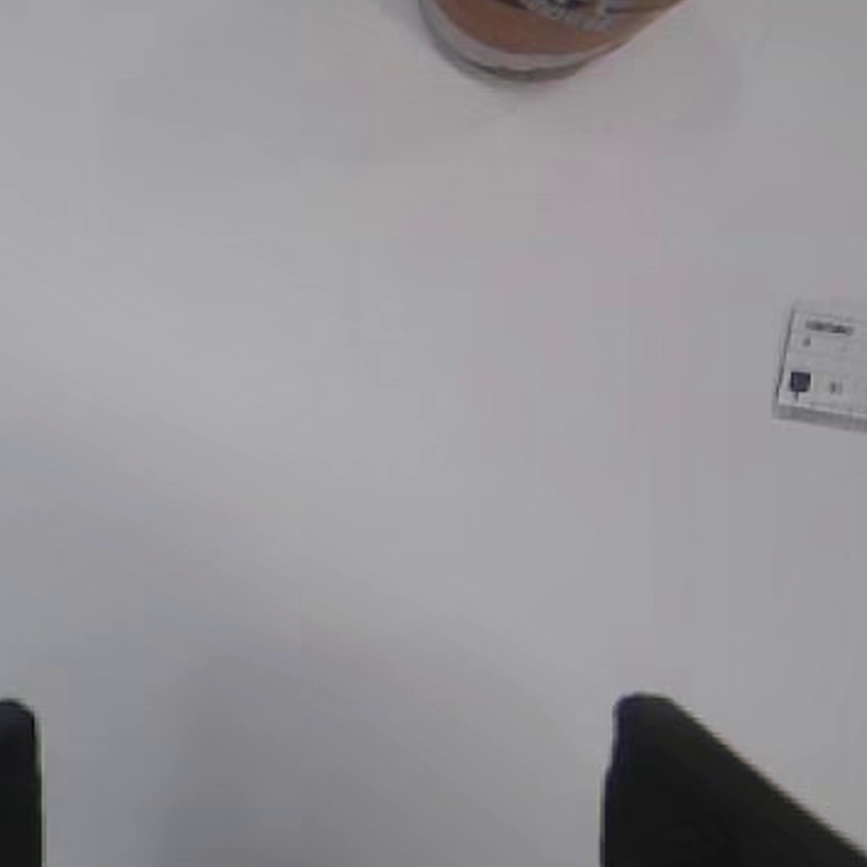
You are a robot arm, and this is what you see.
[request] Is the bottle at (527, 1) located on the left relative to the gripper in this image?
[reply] no
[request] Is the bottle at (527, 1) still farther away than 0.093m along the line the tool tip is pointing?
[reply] yes
